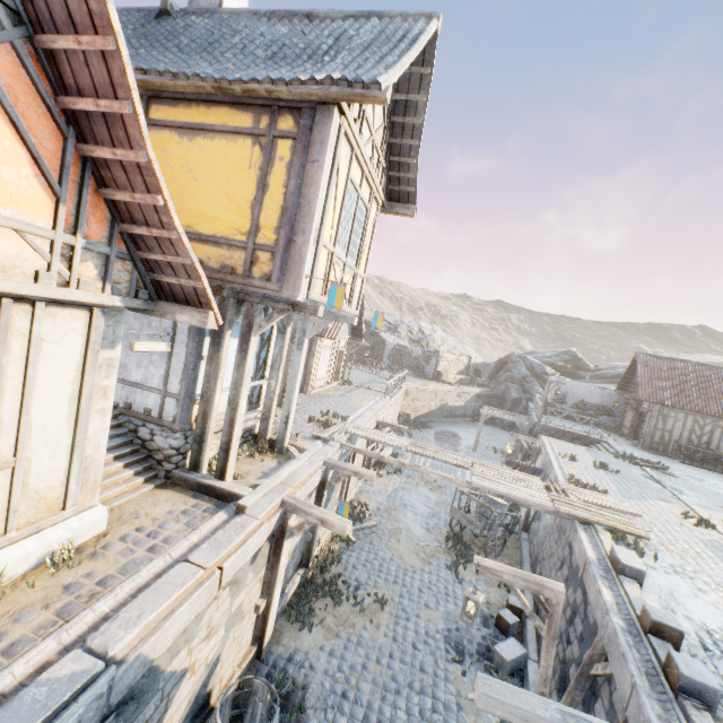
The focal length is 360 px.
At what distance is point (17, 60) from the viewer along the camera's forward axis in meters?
3.21

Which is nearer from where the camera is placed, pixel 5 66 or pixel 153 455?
pixel 5 66

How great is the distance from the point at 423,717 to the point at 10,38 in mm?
11096

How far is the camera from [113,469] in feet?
21.0

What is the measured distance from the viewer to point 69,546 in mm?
4738

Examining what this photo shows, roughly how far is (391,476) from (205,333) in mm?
13794

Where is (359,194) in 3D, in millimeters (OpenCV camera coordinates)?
(-35, -3479, 7547)

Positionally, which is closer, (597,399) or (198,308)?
(198,308)

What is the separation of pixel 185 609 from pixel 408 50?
8.99 meters

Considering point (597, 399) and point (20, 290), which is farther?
point (597, 399)

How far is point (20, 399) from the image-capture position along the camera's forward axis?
13.2ft

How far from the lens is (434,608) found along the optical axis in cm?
980

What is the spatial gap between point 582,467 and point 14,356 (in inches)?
689

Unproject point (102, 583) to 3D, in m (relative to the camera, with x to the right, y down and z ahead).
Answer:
(-3.18, 2.72, 4.43)

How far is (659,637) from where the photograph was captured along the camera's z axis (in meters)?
5.29

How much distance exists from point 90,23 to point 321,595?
10.8m

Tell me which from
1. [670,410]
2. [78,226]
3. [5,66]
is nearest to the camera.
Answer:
[5,66]

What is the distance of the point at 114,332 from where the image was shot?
4.97 meters

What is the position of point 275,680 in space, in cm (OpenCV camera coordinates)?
(-167, 618, 700)

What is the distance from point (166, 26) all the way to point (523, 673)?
16.4 m

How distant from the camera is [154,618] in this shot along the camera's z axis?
3979mm

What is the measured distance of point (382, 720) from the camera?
669 centimetres

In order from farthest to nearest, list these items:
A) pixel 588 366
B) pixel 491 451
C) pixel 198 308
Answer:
1. pixel 588 366
2. pixel 491 451
3. pixel 198 308
